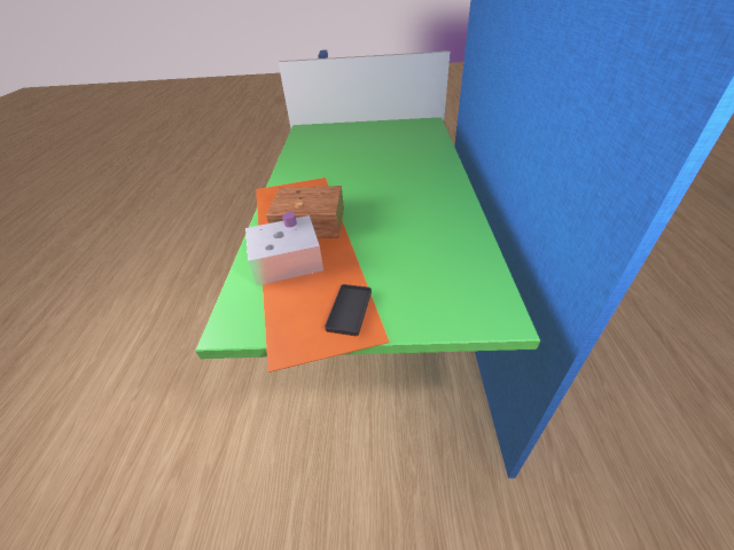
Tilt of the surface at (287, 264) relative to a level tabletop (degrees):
90
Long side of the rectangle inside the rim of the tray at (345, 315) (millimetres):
112
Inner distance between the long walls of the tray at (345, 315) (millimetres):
58
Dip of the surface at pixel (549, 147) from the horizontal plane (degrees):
90
